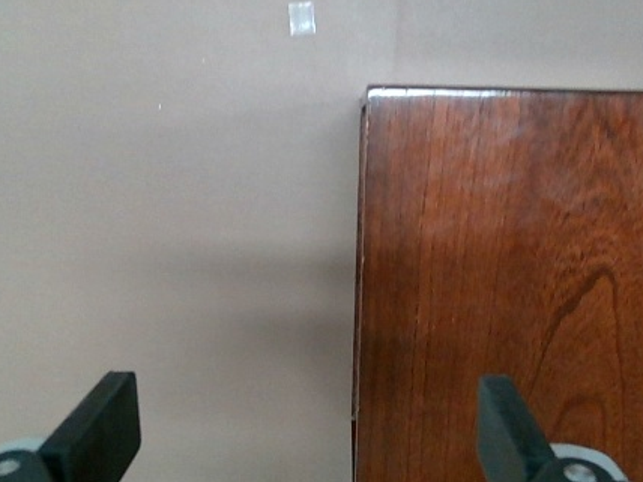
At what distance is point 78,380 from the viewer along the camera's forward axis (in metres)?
0.642

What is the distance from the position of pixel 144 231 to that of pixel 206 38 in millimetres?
208

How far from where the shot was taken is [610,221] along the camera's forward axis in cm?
37.5

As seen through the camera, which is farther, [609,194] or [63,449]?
[609,194]

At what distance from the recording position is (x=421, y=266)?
0.384 m

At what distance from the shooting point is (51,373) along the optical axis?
0.643 m

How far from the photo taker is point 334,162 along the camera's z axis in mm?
584

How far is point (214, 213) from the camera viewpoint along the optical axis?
0.599 m

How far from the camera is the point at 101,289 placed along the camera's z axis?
24.42 inches

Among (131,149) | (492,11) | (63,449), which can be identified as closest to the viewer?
(63,449)

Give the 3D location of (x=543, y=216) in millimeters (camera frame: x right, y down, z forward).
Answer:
(142, -16, 376)

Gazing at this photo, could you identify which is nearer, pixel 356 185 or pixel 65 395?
pixel 356 185

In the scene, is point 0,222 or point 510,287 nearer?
point 510,287

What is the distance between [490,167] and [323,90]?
24.8cm

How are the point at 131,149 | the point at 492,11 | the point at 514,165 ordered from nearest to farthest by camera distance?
the point at 514,165 → the point at 492,11 → the point at 131,149

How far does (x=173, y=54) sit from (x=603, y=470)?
54.6 cm

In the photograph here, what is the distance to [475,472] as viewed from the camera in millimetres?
412

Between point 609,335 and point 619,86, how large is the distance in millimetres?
289

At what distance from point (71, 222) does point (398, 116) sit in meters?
0.400

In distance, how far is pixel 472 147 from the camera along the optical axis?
0.368 m

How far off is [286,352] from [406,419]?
23.9 centimetres

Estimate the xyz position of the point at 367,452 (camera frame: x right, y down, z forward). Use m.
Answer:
(0.032, 0.146, 0.412)

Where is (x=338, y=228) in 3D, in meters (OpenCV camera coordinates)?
(0.017, -0.013, 0.597)
